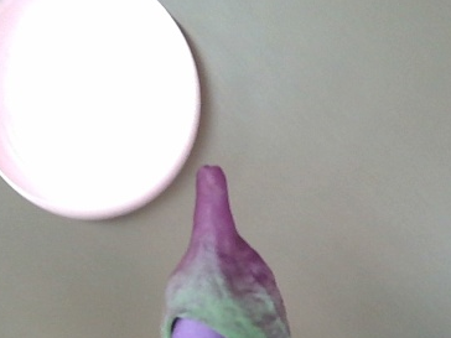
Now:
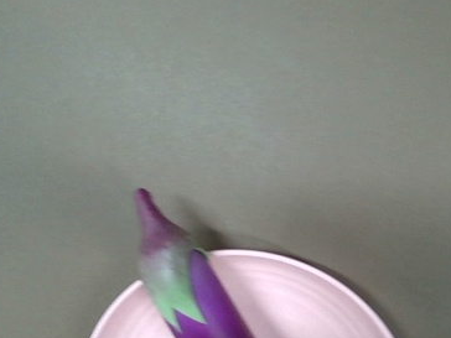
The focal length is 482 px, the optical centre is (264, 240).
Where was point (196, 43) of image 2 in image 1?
out of view
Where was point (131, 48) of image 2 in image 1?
out of view
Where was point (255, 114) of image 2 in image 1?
out of view
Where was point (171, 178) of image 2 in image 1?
out of view
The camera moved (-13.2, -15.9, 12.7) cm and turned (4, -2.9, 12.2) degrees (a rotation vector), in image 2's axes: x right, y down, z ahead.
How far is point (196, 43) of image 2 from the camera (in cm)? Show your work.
In image 1: out of view, so can't triangulate
Depth ≈ 28.2 cm
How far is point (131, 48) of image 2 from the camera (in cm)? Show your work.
In image 1: out of view, so can't triangulate
Depth ≈ 28.7 cm
